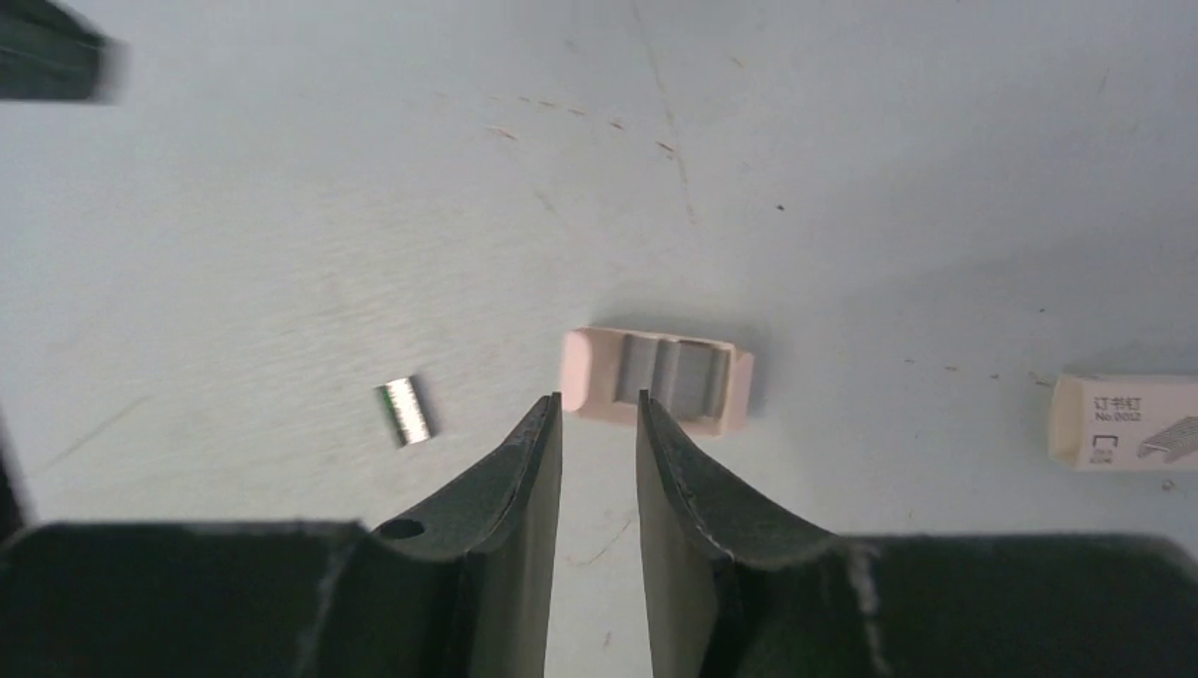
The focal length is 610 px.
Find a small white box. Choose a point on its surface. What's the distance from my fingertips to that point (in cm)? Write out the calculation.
Where the fingertips would meet: pixel (597, 408), depth ≈ 14.9 cm
Small white box: pixel (1125, 417), depth ≈ 19.4 cm
Forward = object depth − fingertip depth = 19.4 − 14.9 = 4.5 cm
Right of the fingertips ≈ 17.0 cm
Down from the fingertips ≈ 0.8 cm
Distance = √(forward² + right² + down²) = √(4.5² + 17.0² + 0.8²) = 17.6 cm
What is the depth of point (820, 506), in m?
0.227
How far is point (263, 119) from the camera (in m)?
0.233
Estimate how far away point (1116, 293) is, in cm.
20.8
